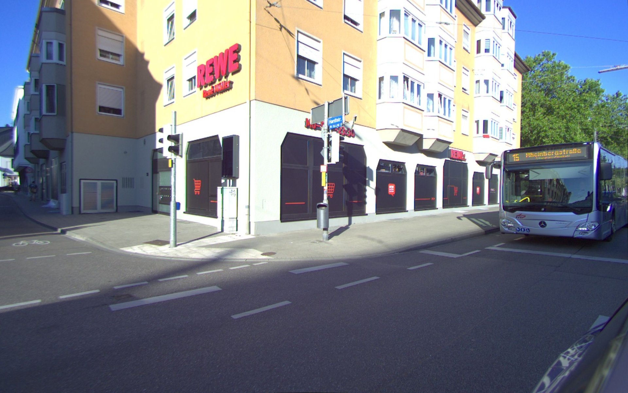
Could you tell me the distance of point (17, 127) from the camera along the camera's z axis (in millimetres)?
38450

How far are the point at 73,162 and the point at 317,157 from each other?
43.5 feet

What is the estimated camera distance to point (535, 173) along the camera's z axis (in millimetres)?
9940

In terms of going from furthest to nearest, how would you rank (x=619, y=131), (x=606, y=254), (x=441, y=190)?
(x=619, y=131) > (x=441, y=190) > (x=606, y=254)

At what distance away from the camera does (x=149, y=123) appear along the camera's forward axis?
1698 centimetres

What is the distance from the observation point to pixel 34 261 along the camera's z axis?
22.2ft

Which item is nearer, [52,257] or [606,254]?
[52,257]

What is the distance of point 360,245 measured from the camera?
29.1 ft

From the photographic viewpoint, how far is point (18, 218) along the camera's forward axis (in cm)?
1618

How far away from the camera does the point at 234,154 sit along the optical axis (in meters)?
10.6

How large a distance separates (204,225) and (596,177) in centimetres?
1203

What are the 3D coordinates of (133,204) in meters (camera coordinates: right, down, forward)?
(-10.10, 0.64, 18.62)

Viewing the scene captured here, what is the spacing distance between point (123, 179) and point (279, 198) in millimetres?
12093

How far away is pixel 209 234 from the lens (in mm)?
10172

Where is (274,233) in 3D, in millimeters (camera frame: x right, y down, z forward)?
(-1135, 1263, 10449)

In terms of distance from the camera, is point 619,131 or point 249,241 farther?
point 619,131

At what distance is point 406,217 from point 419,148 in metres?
4.20

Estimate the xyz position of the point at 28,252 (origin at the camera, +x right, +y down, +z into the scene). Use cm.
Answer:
(-679, 139, 785)

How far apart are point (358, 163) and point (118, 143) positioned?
44.1 ft

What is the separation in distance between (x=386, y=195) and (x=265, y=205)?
719 cm

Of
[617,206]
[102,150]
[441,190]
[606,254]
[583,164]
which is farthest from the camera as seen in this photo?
[441,190]

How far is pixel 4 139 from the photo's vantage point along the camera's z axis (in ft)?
246

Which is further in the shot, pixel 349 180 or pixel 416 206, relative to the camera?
pixel 416 206
